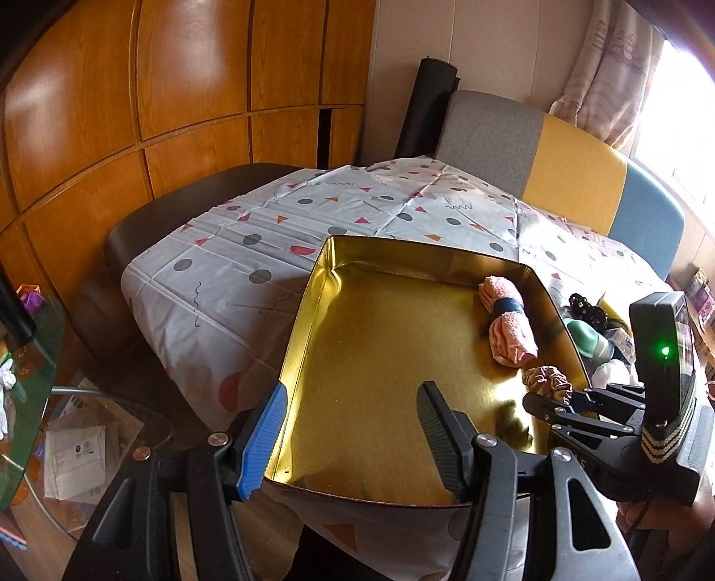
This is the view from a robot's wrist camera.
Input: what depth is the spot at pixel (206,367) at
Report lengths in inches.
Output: approx. 9.5 in
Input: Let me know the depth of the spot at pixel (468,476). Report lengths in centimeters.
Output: approx. 6.2 cm
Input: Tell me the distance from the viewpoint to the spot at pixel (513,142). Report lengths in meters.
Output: approx. 0.737 m
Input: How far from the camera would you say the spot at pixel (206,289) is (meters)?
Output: approx. 0.316 m
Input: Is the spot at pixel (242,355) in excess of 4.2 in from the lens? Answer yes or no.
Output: yes
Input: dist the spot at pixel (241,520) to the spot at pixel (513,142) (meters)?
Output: approx. 1.456 m
